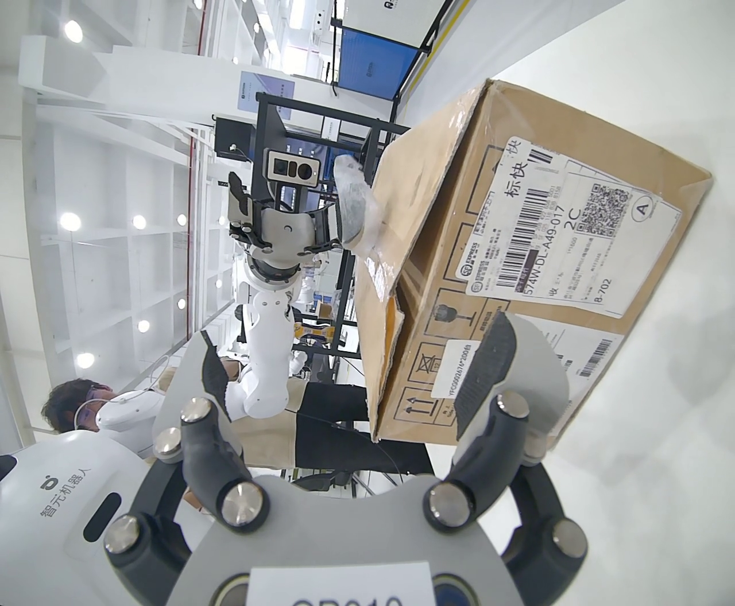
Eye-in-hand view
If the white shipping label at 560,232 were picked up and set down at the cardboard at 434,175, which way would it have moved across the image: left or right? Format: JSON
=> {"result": "left"}
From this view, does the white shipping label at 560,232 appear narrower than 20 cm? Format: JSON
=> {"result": true}
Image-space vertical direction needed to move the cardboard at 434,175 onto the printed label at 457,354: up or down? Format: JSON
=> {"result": "down"}
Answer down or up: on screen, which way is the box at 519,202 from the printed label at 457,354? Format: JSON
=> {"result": "up"}
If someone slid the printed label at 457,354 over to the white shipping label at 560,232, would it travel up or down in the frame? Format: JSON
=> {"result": "up"}
